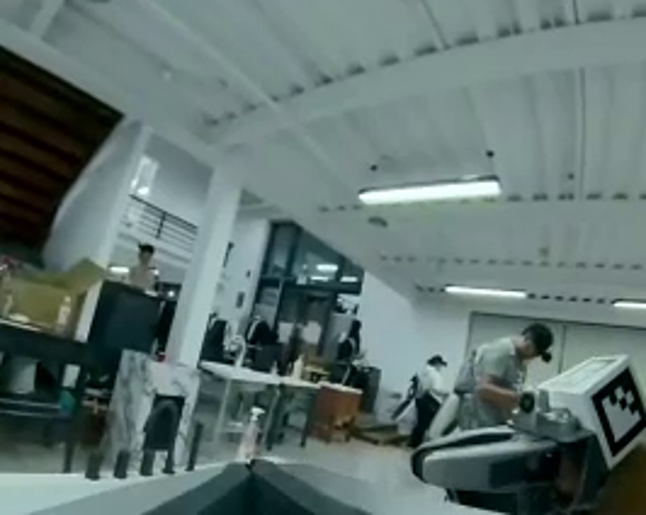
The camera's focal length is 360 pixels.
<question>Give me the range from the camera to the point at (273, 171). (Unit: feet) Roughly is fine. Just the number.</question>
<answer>12</answer>
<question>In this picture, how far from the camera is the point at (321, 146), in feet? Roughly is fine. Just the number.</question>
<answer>11</answer>
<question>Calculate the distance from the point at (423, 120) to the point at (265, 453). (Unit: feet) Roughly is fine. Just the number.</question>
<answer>11</answer>
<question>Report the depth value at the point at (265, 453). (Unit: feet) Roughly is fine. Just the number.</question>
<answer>11</answer>
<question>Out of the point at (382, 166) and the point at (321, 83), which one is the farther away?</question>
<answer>point at (382, 166)</answer>
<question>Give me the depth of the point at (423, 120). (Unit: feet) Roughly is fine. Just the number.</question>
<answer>9</answer>
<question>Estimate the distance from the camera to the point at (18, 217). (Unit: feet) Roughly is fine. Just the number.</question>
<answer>10</answer>
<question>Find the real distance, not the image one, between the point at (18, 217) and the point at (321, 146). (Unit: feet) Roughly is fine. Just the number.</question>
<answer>11</answer>
